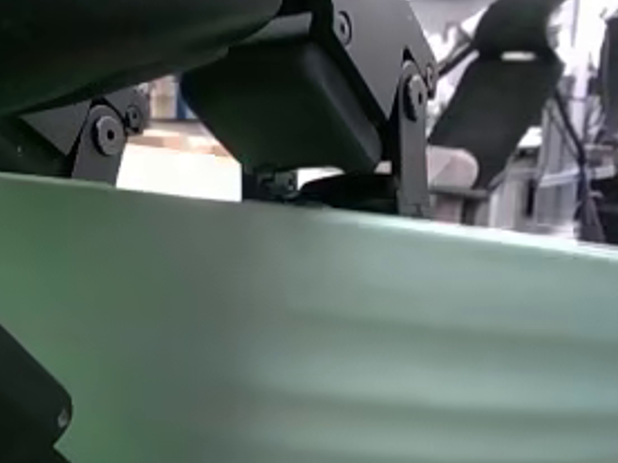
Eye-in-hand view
**what depth is point (323, 294) at
Measure in meters. Round it. Number only.**
0.11

**Say the depth of point (12, 426). Measure in meters. Round it. Number only.**
0.08

**How far off is point (41, 65) from whoever took this picture, in meters? Round it. Number only.**
0.07

